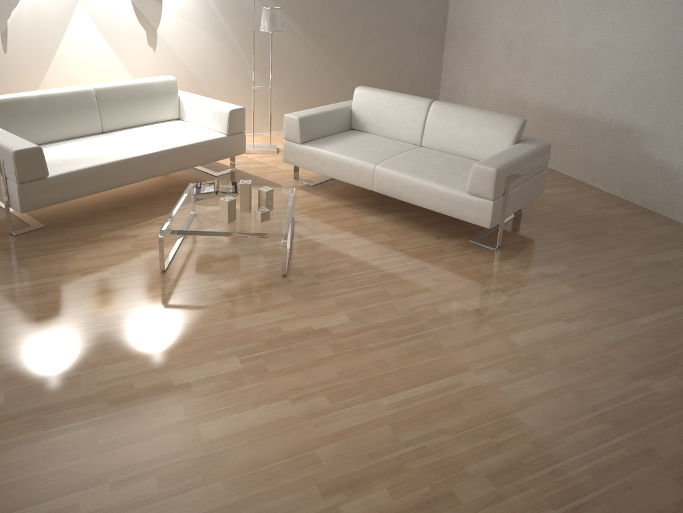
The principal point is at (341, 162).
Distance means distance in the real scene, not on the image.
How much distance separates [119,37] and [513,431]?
4453 mm

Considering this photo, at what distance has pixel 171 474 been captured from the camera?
1975 mm

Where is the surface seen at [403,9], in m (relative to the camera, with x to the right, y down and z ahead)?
(0.67, -1.65, 6.31)

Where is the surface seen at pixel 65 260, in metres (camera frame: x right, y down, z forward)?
(-1.57, 0.56, 3.32)

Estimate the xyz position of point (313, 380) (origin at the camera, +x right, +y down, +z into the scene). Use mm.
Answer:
(-120, 916, 2463)

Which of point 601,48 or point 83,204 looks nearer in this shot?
point 83,204

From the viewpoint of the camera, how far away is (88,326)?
2.74 m

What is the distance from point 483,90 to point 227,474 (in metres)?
4.94

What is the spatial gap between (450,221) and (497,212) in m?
0.58

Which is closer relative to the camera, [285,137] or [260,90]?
[285,137]

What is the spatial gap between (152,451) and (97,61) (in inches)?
153

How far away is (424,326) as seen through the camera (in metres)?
2.88

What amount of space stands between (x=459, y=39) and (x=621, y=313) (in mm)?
3997

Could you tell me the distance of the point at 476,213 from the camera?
3599mm

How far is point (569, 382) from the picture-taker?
99.8 inches

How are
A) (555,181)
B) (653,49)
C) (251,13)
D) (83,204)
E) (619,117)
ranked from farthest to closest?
1. (251,13)
2. (555,181)
3. (619,117)
4. (653,49)
5. (83,204)

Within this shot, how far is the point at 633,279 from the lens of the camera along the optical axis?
345 centimetres

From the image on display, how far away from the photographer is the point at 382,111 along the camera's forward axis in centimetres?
466

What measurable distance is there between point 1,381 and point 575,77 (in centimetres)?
464

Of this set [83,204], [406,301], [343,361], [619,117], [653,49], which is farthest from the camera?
[619,117]

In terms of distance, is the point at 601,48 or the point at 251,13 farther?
the point at 251,13

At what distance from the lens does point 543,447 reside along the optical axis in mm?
2176

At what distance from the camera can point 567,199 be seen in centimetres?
467
